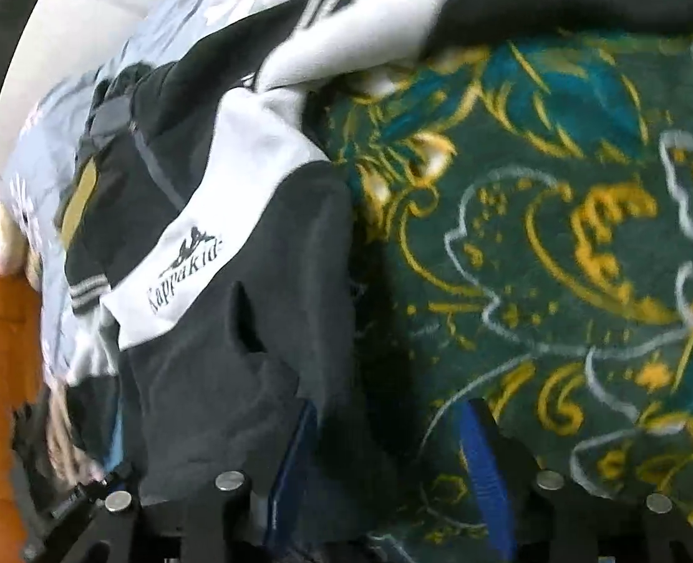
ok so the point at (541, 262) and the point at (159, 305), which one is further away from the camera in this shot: the point at (159, 305)
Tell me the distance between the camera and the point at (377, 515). 14.9 centimeters
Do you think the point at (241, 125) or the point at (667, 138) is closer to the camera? the point at (667, 138)
